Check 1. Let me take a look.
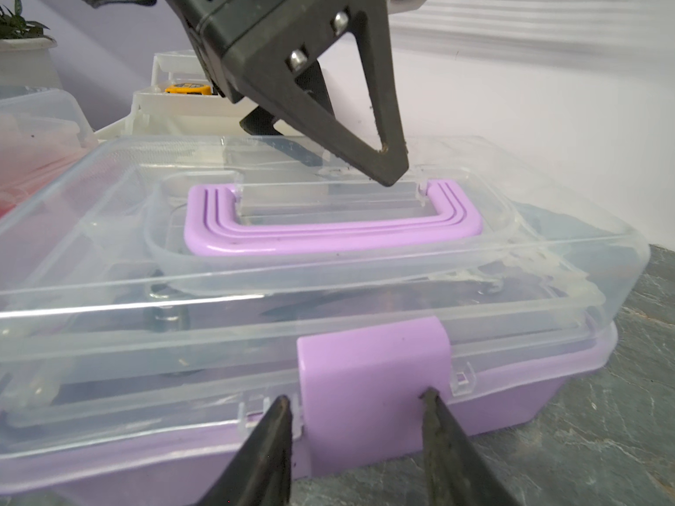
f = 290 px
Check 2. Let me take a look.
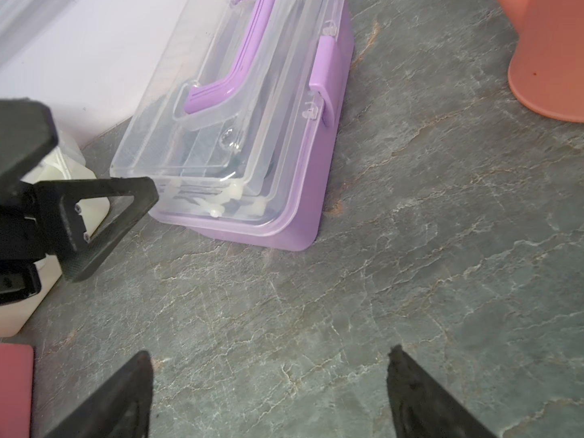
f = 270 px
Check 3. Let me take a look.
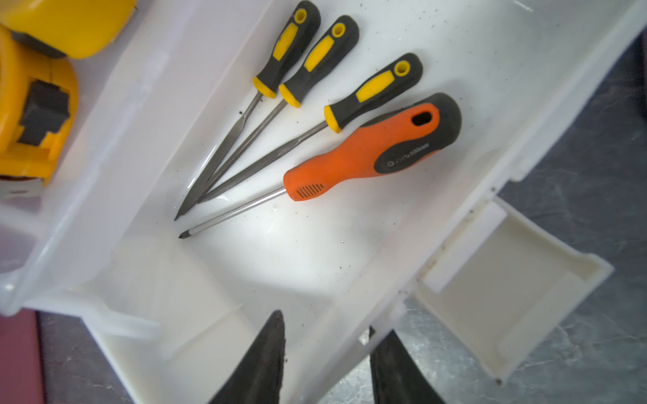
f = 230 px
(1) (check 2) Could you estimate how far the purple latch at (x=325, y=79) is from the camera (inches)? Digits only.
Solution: 8.6
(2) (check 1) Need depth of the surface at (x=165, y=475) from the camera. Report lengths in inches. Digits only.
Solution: 4.2
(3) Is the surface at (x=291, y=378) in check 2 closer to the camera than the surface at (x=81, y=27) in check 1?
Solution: yes
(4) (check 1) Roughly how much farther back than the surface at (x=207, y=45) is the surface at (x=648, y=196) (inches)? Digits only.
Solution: 9.5
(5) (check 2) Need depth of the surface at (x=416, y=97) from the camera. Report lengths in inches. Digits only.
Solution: 10.7
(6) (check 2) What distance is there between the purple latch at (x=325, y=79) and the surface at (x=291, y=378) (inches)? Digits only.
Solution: 8.8
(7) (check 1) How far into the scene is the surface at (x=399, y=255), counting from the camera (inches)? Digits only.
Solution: 4.8
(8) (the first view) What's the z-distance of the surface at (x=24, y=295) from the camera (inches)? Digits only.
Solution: 3.8
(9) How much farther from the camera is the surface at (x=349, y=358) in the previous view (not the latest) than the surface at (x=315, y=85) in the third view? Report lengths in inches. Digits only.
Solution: 2.6
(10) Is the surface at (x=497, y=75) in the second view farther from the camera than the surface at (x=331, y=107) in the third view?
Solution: yes
